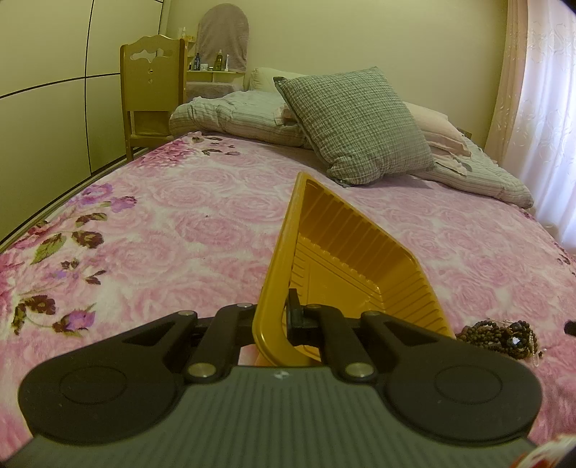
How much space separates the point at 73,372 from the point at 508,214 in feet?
3.853

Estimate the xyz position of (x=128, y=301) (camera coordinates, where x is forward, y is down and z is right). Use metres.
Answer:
(0.253, 0.081, -0.168)

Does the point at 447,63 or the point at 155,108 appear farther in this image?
the point at 447,63

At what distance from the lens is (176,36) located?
5.432 ft

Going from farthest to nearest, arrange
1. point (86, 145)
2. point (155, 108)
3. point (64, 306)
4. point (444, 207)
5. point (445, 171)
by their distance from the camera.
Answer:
point (86, 145)
point (155, 108)
point (445, 171)
point (444, 207)
point (64, 306)

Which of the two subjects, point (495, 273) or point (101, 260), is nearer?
point (101, 260)

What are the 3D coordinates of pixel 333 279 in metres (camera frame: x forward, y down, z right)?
(0.309, 0.061, 0.061)

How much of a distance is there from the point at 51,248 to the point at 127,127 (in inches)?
47.34

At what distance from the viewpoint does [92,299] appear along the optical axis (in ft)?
0.785

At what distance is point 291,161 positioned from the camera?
2.524 feet

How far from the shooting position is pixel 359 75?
73.8cm

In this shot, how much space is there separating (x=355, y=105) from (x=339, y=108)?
50 mm

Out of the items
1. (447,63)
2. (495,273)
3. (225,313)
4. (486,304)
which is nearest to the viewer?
(225,313)

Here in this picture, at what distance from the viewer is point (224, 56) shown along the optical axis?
5.710ft

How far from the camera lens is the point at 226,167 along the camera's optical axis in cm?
64.4

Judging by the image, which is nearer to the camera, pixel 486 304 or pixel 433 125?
pixel 486 304

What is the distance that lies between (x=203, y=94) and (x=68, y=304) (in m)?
1.739

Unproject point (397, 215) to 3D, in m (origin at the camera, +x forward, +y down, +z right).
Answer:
(0.577, -0.029, 0.268)

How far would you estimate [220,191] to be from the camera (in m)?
0.528

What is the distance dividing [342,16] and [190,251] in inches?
81.47

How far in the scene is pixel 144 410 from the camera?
0.042m

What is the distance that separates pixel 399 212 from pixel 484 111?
2.096 metres

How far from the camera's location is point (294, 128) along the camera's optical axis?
852 mm
